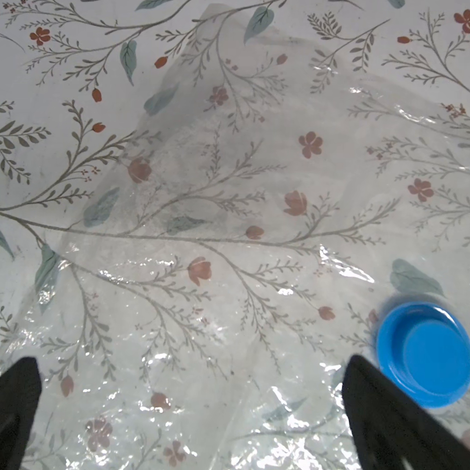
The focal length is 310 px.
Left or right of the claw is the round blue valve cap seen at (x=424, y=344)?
right
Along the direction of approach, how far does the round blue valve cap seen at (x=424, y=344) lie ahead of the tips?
around 2.1 in
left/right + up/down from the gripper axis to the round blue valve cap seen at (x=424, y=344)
right 5.0 in, down 2.2 in
